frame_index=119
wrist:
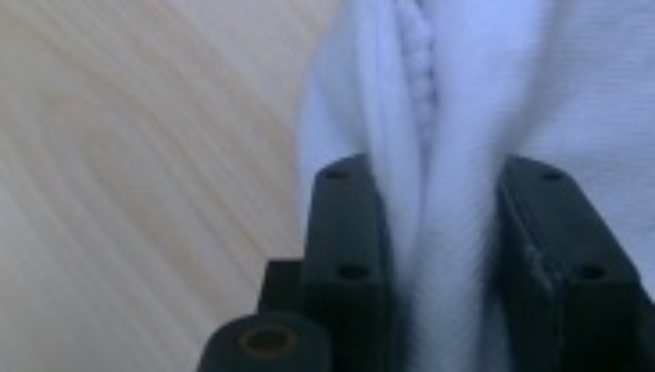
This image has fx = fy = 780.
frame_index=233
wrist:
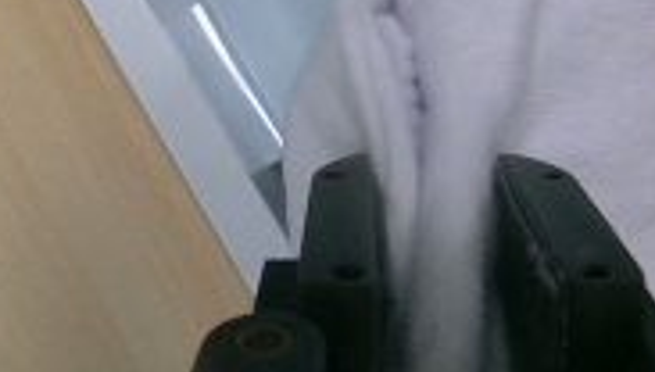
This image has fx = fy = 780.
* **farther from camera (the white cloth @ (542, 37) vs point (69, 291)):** point (69, 291)
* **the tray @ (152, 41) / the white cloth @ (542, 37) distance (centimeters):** 6.3
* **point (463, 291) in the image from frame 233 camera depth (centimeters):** 9.2
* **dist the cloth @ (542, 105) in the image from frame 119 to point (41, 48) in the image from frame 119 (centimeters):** 11.9
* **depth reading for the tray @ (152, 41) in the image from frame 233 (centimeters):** 13.1
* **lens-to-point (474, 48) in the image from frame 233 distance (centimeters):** 10.8
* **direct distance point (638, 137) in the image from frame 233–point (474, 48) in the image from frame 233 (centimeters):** 2.9
